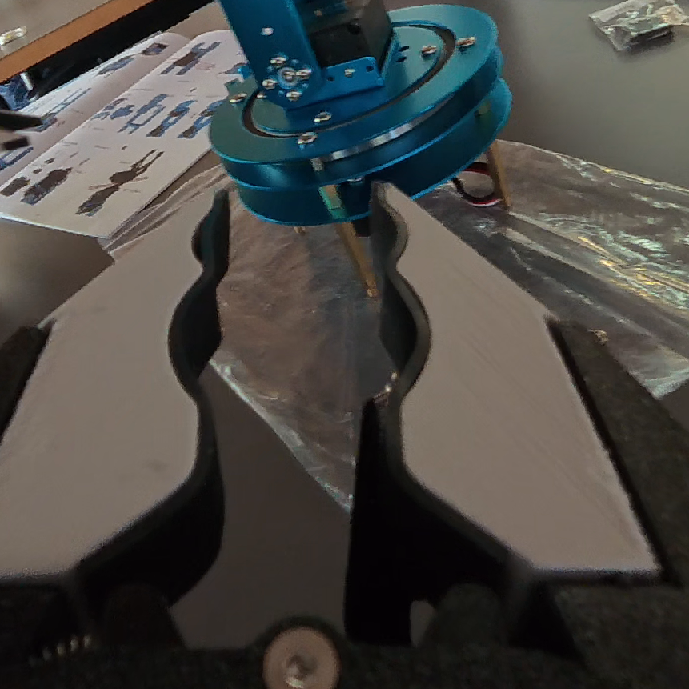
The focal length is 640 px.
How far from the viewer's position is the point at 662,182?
0.253 m

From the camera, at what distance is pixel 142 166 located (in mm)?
448

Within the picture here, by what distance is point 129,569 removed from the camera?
6.9cm

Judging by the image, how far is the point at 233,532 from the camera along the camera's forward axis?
0.704 feet

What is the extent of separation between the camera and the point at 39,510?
2.73 inches

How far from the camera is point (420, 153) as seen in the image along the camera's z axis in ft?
0.731

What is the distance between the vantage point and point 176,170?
426 mm

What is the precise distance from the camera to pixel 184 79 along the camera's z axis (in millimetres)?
544

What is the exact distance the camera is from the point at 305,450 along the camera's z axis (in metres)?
0.225
